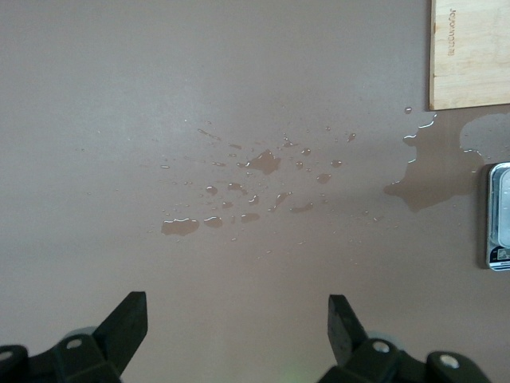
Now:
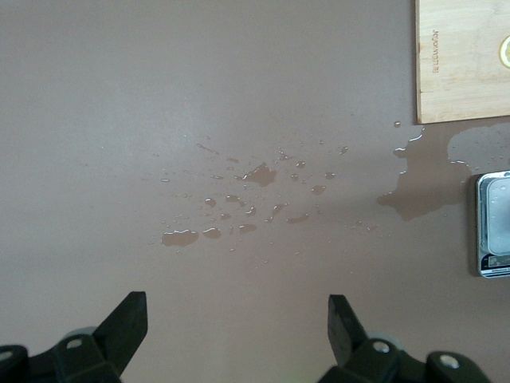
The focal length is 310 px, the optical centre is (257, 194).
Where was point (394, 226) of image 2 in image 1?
[401, 216]
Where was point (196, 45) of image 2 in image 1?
[197, 24]
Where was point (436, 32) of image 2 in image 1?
[453, 11]
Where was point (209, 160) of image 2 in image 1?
[211, 146]
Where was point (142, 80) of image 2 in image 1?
[140, 61]
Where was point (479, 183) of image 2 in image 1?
[491, 173]
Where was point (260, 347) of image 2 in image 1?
[262, 338]
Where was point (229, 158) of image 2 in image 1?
[232, 144]
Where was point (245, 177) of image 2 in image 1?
[247, 164]
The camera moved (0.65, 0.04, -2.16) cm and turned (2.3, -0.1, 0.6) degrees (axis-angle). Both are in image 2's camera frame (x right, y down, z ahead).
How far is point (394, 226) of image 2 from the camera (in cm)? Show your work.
Match in image 1: (401, 216)
Lens distortion: small
Without the rotation = (401, 216) rotated by (-2.3, 0.1, -0.6) degrees = (402, 227)
Disparity in x = 402 − 394 = 8 px, too small to triangulate
Estimated depth ≈ 59.5 cm
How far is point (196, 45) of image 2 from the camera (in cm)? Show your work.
Match in image 1: (197, 24)
Lens distortion: small
Without the rotation = (197, 24) rotated by (-2.3, 0.1, -0.6) degrees = (197, 41)
Disparity in y = 41 − 45 = -4 px, too small to triangulate
Estimated depth ≈ 54.5 cm
